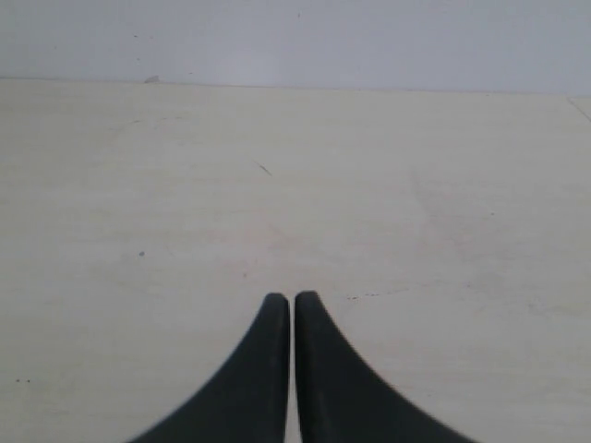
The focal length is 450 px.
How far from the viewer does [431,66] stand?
24.77 inches

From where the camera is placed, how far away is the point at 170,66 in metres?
0.647

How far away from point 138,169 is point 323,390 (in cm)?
44.8

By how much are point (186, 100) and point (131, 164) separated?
0.559ft

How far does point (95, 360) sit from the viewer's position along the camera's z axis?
298 millimetres

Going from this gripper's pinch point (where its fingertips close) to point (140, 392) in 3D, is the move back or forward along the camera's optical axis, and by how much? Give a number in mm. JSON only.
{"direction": "forward", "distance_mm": 161}

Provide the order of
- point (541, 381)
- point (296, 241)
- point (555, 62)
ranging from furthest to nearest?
point (555, 62)
point (296, 241)
point (541, 381)

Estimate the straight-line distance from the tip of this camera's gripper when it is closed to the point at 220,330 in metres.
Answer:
0.214

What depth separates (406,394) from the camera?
284mm

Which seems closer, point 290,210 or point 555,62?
point 290,210

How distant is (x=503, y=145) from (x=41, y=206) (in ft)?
1.650

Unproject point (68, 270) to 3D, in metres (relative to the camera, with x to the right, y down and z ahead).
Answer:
(-0.178, 0.054, 0.362)

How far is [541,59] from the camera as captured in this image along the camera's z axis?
61.4 centimetres

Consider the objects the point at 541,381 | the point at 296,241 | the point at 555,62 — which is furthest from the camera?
the point at 555,62

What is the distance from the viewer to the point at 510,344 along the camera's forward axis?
316mm

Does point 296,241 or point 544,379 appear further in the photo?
point 296,241

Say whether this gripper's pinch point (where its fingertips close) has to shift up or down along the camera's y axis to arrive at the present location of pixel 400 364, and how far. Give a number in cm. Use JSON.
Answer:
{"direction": "down", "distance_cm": 7.4}

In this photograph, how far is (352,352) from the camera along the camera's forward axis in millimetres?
87

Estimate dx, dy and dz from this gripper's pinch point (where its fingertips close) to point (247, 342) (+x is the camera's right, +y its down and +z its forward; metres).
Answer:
(-0.009, -0.005, -0.032)

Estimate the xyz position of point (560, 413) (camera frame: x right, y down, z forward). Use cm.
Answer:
(16.1, 12.7, 27.7)

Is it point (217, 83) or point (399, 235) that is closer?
point (399, 235)

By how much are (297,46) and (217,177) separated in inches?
9.87

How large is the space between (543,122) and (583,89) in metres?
0.105

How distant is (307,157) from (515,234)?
0.224m

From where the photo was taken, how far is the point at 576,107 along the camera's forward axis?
25.09 inches

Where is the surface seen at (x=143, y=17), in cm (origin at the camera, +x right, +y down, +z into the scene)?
(-19.9, -24.4, 60.5)

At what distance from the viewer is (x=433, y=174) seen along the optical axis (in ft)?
1.601
